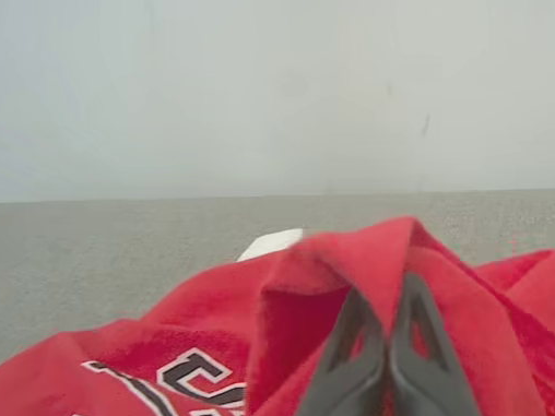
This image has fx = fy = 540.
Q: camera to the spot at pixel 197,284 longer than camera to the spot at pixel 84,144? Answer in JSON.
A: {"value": false}
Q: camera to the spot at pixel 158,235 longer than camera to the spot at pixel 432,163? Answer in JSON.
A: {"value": false}
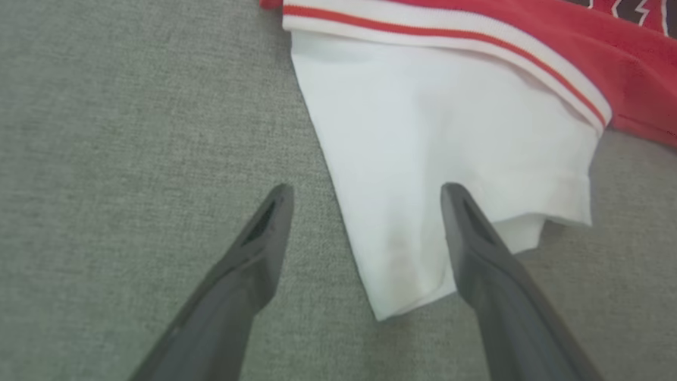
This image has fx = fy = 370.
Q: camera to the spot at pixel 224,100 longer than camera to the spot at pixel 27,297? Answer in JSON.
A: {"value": true}
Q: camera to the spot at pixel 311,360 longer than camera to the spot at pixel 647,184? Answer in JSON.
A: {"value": false}
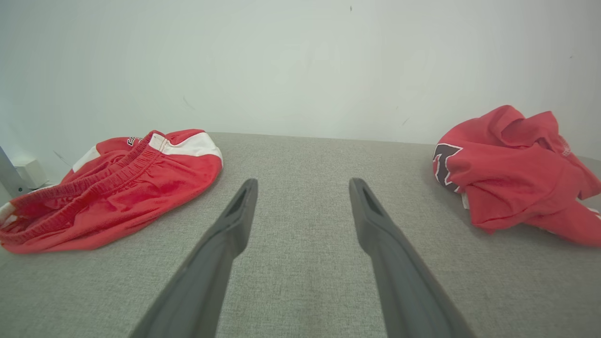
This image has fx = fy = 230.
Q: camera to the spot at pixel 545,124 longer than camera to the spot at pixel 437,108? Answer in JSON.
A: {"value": false}
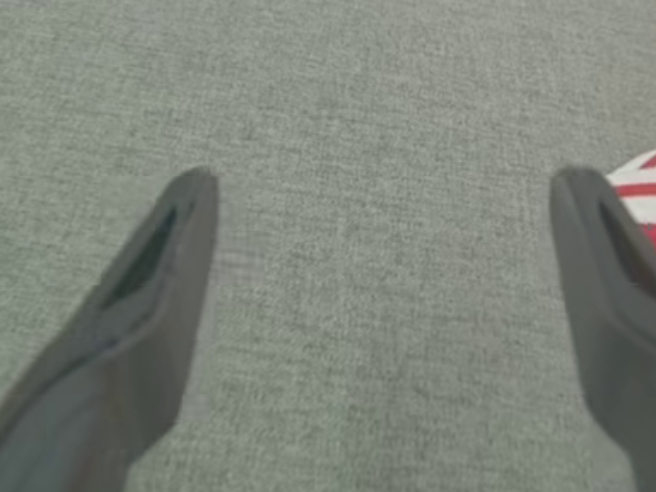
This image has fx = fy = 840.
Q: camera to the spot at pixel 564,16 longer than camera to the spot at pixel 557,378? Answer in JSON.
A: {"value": true}
